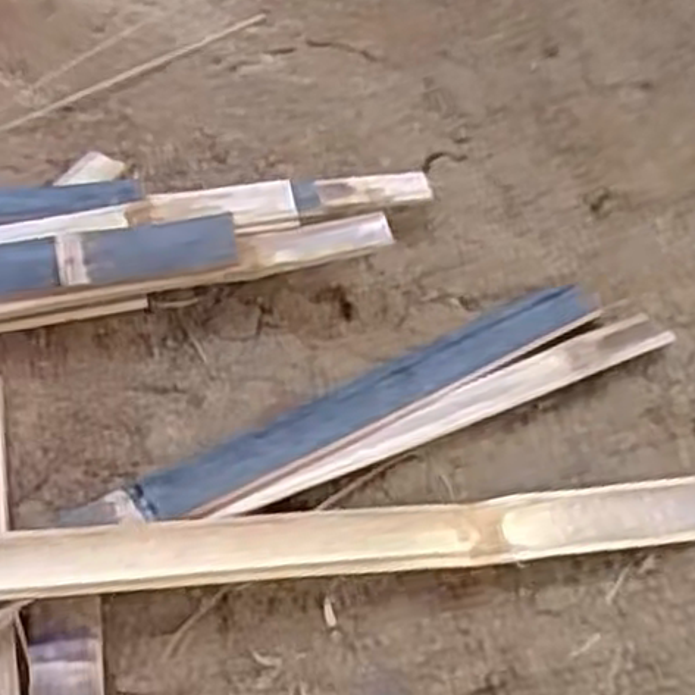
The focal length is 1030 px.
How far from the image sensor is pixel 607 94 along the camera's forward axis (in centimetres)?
76.2

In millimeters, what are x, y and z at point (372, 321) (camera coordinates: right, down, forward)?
(14, -18, 646)

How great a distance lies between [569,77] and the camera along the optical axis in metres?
0.766

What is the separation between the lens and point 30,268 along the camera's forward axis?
577 mm

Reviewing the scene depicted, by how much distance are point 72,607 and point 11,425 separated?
118 mm

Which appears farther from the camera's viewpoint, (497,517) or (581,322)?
(581,322)

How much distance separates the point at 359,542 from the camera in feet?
1.764

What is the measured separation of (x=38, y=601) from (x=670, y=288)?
42.6 centimetres

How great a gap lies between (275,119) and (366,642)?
0.363m

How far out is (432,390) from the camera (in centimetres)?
59.9

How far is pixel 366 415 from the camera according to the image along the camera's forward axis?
0.585 meters

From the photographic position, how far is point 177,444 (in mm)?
587

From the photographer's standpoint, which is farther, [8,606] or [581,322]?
[581,322]

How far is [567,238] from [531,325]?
89 mm

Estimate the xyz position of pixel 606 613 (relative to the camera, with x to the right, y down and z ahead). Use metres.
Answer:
(0.129, 0.131, 0.563)

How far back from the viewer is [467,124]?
740 millimetres

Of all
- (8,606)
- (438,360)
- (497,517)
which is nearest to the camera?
(8,606)

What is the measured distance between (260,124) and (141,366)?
0.214m

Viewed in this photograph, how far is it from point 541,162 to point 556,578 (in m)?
0.295

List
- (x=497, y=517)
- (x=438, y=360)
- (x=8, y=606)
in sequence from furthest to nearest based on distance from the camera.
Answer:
(x=438, y=360)
(x=497, y=517)
(x=8, y=606)

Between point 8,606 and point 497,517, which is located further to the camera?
point 497,517

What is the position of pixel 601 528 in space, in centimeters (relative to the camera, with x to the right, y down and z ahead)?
(13.0, 9.0, 56.9)

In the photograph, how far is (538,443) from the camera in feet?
1.992
